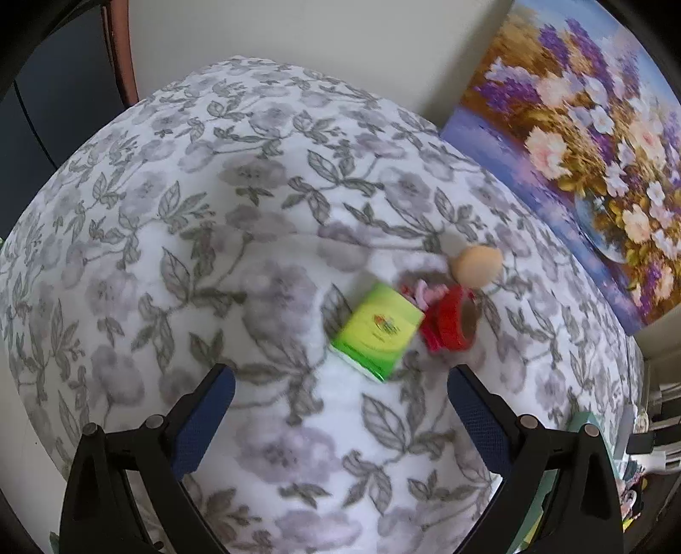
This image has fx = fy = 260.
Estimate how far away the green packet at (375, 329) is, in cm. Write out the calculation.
True size ≈ 4.7 cm
Edge pixels: (353, 312), (404, 351)
Apparent size = √((404 − 353)² + (351 − 312)²) = 64 px
Distance = focal length × true size / apparent size = 260 × 4.7 / 64 = 19.1 cm
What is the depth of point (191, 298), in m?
0.19
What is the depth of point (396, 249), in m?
0.23
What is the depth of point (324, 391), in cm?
18.6
